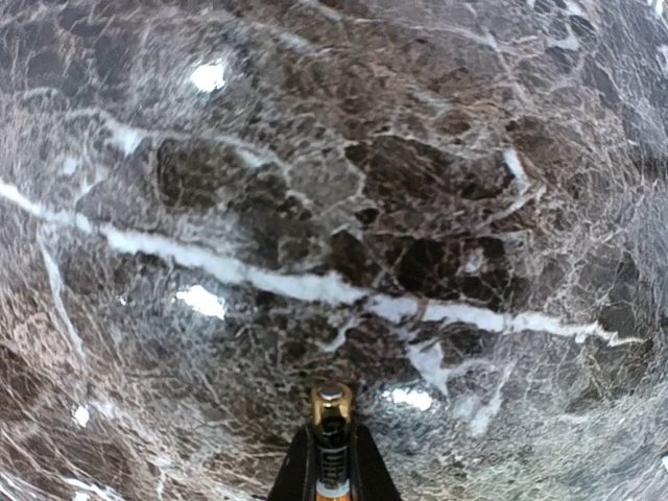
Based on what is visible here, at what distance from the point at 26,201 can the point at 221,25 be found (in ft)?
0.24

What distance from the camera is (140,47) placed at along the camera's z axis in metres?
0.07

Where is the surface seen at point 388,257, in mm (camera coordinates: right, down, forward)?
(15, 1, 82)

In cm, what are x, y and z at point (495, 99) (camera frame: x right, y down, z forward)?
(4.1, -3.6, 7.4)

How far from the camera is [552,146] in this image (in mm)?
77

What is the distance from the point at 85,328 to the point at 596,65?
0.538ft

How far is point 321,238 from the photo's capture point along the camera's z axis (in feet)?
0.27

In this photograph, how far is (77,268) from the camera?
82mm

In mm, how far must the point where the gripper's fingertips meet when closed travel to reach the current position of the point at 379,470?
27

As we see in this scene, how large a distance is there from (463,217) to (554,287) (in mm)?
36

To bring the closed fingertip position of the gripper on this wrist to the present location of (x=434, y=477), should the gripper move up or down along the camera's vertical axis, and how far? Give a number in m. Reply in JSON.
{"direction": "down", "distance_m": 0.022}

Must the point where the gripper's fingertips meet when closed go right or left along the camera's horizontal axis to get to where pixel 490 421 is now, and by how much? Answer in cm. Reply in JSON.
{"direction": "right", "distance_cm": 4.9}

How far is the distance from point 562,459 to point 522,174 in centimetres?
11.2

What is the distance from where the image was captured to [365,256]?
82 millimetres

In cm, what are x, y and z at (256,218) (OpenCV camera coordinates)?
(-1.6, -0.7, 8.0)

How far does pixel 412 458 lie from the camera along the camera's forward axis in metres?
0.10

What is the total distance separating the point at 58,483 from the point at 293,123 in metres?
0.17

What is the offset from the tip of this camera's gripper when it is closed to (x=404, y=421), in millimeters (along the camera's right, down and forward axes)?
(20, -5, 1)

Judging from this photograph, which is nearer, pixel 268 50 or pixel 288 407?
pixel 268 50

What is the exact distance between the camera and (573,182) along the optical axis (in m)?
0.08

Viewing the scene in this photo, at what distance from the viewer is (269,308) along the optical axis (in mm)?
85

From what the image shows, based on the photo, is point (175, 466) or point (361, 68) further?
point (175, 466)

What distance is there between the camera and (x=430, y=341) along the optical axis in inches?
3.45

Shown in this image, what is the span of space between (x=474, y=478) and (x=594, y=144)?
11.4 centimetres
